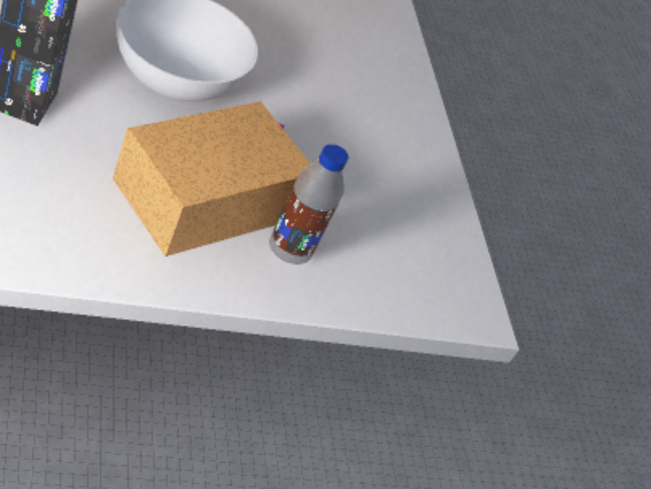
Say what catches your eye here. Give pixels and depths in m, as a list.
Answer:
- box (208, 175): 1.213 m
- bottle (310, 207): 1.219 m
- bowl (184, 44): 1.473 m

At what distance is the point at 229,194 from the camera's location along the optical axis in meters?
1.203

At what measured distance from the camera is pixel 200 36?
147.6cm

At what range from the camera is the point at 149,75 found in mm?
1337

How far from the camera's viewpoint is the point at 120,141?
4.339ft

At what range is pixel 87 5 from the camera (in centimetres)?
148.0

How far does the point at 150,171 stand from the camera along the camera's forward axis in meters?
1.201

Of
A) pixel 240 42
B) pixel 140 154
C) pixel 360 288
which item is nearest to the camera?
pixel 140 154

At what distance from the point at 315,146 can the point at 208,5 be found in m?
0.238

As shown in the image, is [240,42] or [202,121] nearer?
[202,121]

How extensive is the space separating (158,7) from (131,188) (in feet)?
1.061

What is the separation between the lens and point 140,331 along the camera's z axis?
213.4 centimetres

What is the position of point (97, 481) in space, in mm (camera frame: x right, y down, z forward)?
(-396, 412, 1884)

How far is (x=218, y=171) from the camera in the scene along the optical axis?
48.10 inches

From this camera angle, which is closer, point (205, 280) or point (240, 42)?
point (205, 280)

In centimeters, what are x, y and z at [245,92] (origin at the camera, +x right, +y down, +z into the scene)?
(-10.7, -20.4, 146.9)

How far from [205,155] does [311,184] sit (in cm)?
12.8

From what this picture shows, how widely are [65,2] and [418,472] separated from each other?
1.280 meters
